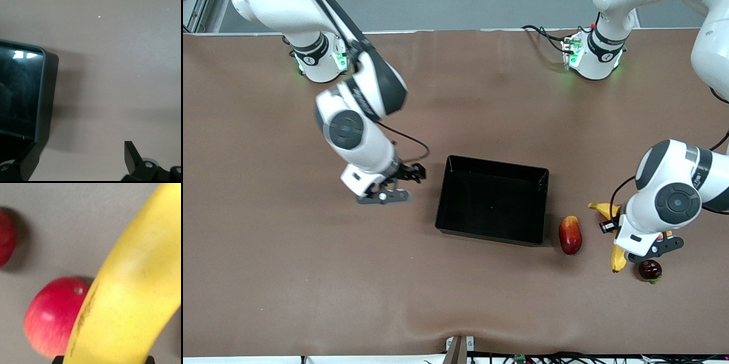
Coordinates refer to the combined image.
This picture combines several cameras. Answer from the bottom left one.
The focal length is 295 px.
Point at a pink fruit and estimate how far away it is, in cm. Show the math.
Pixel: (59, 318)
Edges: (38, 352), (66, 277)
Span in the image = √((66 − 38)² + (352 − 277)²) = 80 px
Physical span ≈ 7.5 cm
Depth = focal length × physical span ÷ span in the image = 295 × 7.5 ÷ 80 = 27.7 cm
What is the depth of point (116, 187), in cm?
29.1
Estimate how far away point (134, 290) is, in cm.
10.2
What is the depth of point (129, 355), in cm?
11.0
